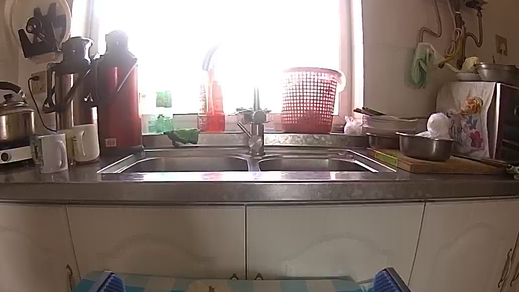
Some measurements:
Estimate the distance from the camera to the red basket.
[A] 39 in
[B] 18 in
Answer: A
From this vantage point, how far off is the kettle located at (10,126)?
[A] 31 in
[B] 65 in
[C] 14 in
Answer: A
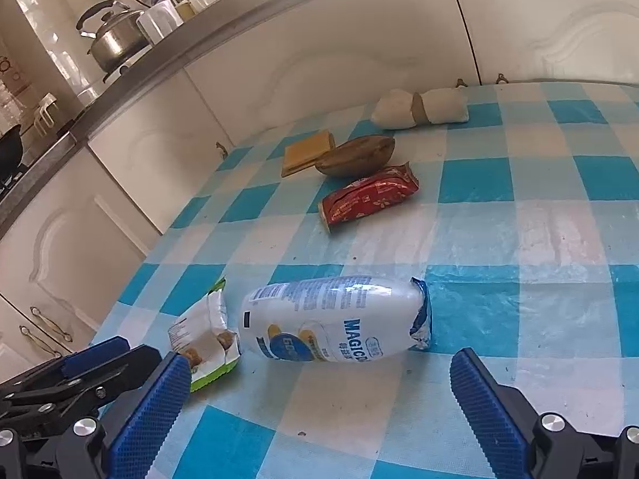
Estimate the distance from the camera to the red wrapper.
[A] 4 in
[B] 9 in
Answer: B
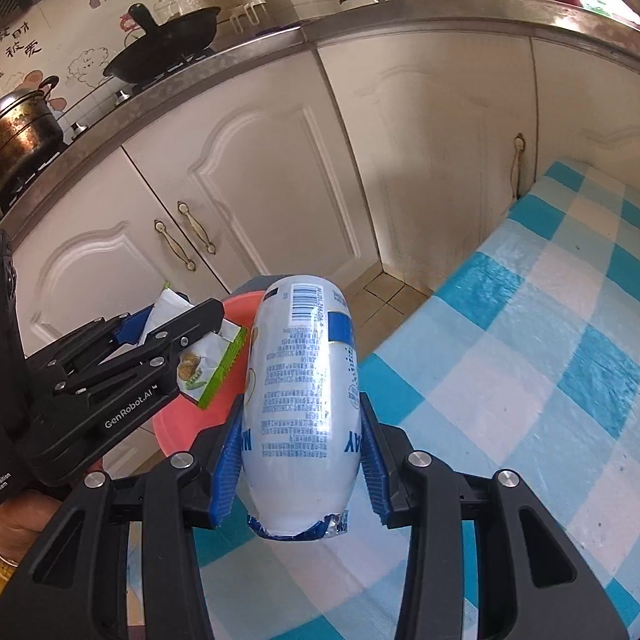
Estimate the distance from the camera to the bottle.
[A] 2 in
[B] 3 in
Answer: B
